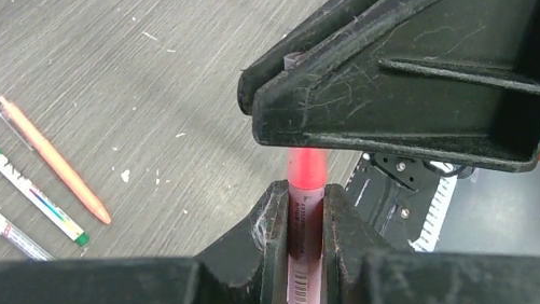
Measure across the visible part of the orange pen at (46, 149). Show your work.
Actual size ≈ 14.3 cm
Opposite edges: (0, 96), (109, 223)
Size in the image = √((109 - 0)² + (223 - 96)²) = 167 px
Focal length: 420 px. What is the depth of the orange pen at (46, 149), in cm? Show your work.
Depth = focal length · actual size / size in the image = 420 · 14.3 / 167 = 36.0 cm
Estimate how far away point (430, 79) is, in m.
0.115
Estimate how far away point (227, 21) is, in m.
0.488
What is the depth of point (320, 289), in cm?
14.5
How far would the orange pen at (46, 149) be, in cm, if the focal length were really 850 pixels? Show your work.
Depth = focal length · actual size / size in the image = 850 · 14.3 / 167 = 72.8 cm
